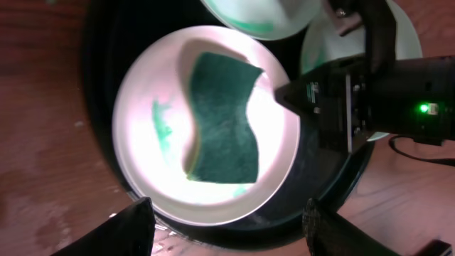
Work out how far left or right the dark green sponge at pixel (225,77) is from the claw.
left: 0.3 centimeters

What's the vertical misalignment between the gripper heading and the dark green sponge, seen in the wrist cam?
up: 2.3 centimeters

Please estimate how far the dark green sponge lies ahead of the gripper tips along its pointing axis.
around 13.2 centimeters

